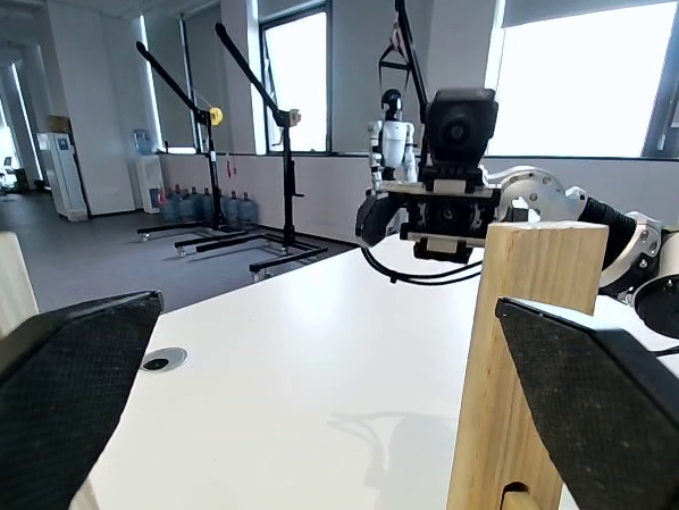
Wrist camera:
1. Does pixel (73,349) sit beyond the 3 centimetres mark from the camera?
Yes.
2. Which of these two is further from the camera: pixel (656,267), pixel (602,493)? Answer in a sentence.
Pixel (656,267) is further.
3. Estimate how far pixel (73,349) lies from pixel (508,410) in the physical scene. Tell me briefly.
approx 17.0 centimetres
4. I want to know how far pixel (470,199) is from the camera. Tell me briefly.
Around 23.8 centimetres.
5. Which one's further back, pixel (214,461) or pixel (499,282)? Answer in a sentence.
The farther one is pixel (214,461).
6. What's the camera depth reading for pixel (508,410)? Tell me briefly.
Approximately 15.9 centimetres.
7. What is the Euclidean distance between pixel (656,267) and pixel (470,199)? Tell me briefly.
Best guess: 20.8 centimetres.
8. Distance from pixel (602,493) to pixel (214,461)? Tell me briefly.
roughly 32.7 centimetres
